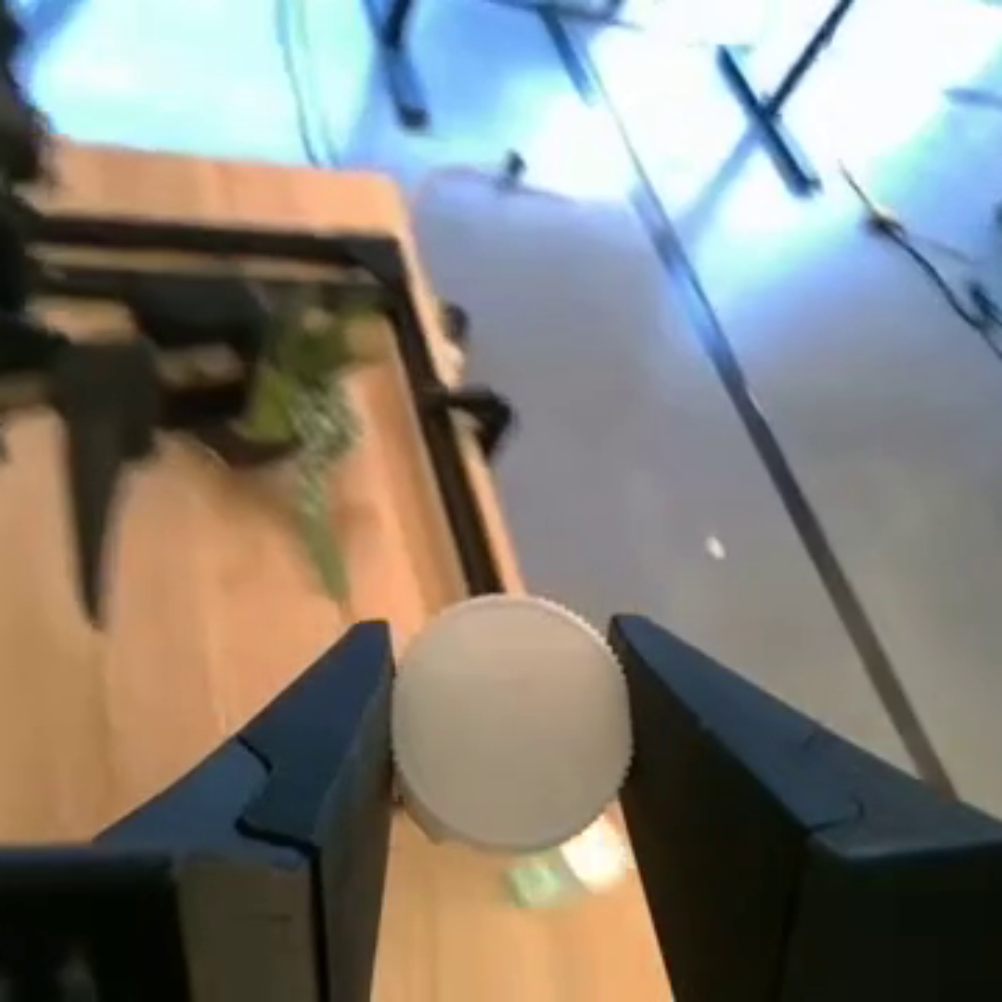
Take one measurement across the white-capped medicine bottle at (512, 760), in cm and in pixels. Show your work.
Real size: about 2.6 cm
Opposite edges: (512, 594), (512, 853)
Size in the image = 853 - 594 = 259 px
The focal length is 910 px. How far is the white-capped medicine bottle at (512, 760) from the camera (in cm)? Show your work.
Depth = focal length * real size / size in the image = 910 * 2.6 / 259 = 9.1 cm
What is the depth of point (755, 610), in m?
1.91
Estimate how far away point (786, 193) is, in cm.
294.9
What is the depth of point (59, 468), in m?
0.60
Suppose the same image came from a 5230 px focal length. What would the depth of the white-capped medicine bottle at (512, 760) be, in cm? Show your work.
Depth = focal length * real size / size in the image = 5230 * 2.6 / 259 = 52.5 cm
